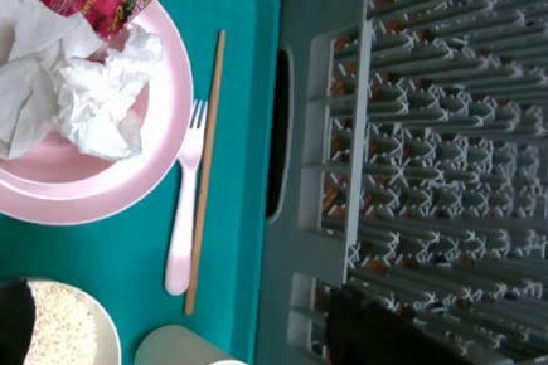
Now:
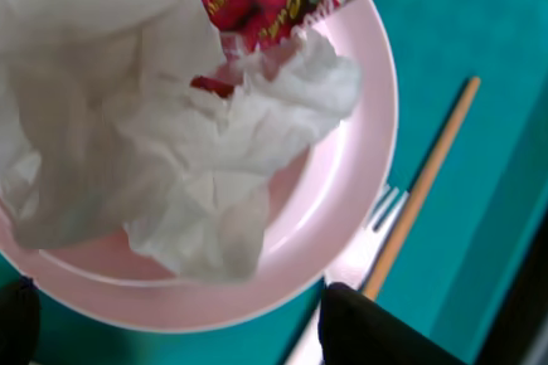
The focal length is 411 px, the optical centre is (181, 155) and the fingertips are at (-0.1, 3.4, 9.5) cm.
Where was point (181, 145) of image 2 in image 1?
[90, 91]
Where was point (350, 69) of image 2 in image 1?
[156, 37]
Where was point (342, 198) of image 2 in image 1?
[174, 113]
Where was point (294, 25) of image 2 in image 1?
[123, 22]
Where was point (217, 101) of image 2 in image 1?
[100, 66]
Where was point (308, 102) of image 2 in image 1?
[141, 58]
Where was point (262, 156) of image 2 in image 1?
[128, 89]
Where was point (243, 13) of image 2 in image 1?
[95, 20]
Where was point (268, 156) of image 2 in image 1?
[131, 89]
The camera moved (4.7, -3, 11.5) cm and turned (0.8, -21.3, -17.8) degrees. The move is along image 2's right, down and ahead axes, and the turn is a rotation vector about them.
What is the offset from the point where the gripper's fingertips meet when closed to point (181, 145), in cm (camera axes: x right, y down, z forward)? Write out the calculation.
Same point in image 1: (90, 91)
Lens distortion: small
With the camera's turn undone = (90, 91) rotated by (-0.8, 21.3, 17.8) degrees = (265, 96)
Shift in x = 265 − 181 = 84 px
Pixels from centre = 265 − 181 = 84 px
Depth = (focal length × move right − pixels from centre × move ahead) / shift = (411 × 4.7 − 84 × 11.5) / 84 = (1931.7 − 966) / 84 = 965.7 / 84 = 11.5 cm
Right of the camera = (x − centre x) × depth / focal length = (181 − 181) × 11.5 / 411 = 0.0 cm
Down from the camera = (y − centre y) × depth / focal length = (145 − 155) × 11.5 / 411 = -0.3 cm
From the fingertips = (right, down, depth) − fingertips = (0.0, -0.3, 11.5) − (-0.1, 3.4, 9.5) = (0.1, -3.7, 2.0) cm
Between the fingers? no
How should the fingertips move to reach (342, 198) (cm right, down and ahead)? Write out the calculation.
Same point in image 1: (174, 113)
Lens distortion: small
With the camera's turn undone = (174, 113) rotated by (-0.8, 21.3, 17.8) degrees = (344, 141)
Shift in y = 141 − 198 = -57 px
Pixels from centre = 141 − 155 = -14 px
Depth = (focal length × move down − pixels from centre × move ahead) / shift = (411 × (-3) − (-14) × 11.5) / (-57) = (-1233 − (-161)) / (-57) = -1072 / (-57) = 18.8 cm
Right of the camera = (x − centre x) × depth / focal length = (342 − 181) × 18.8 / 411 = 7.4 cm
Down from the camera = (y − centre y) × depth / focal length = (198 − 155) × 18.8 / 411 = 2.0 cm
From the fingertips = (right, down, depth) − fingertips = (7.4, 2.0, 18.8) − (-0.1, 3.4, 9.5) = (7.5, -1.4, 9.3) cm
Between the fingers? no
